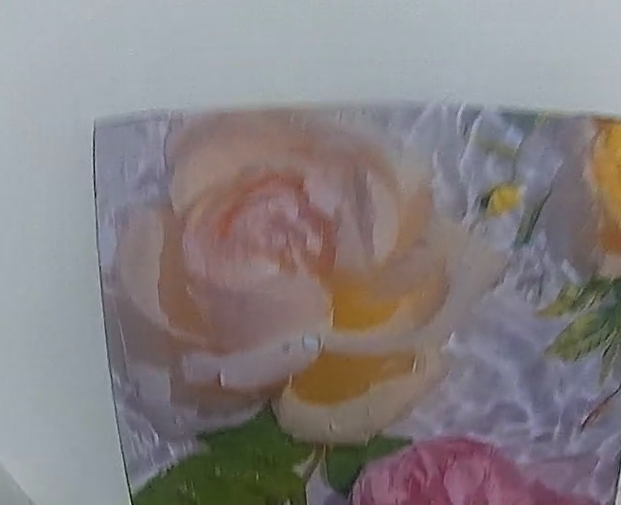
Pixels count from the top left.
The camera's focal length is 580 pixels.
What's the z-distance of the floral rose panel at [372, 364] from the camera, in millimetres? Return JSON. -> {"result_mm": 298}
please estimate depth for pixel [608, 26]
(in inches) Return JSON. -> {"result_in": 11.9}
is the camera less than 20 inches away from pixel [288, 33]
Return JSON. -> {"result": true}
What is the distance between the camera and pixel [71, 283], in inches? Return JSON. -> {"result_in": 12.6}
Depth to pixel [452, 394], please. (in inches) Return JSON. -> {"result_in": 11.8}
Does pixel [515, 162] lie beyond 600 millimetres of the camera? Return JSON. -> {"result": false}
